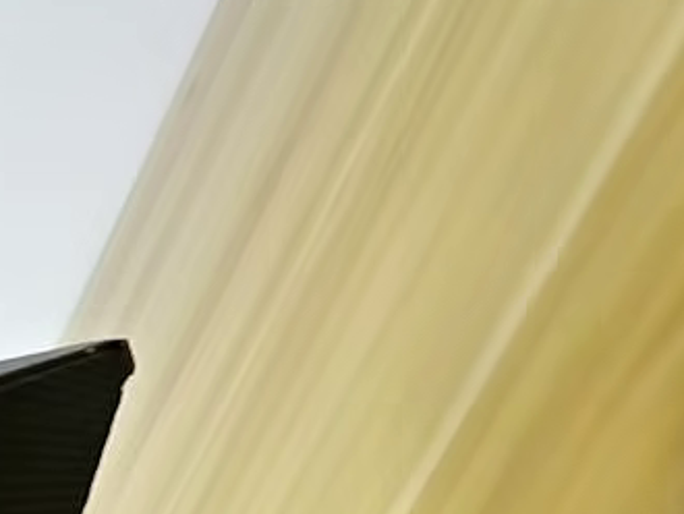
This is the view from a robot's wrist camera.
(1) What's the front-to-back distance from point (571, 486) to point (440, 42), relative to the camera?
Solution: About 10.0cm.
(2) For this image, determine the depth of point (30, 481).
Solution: About 7.6cm.
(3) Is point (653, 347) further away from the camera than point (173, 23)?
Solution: No.
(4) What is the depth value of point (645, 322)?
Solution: About 11.0cm.
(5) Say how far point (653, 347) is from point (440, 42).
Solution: About 13.8cm.
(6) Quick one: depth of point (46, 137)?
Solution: About 59.4cm.
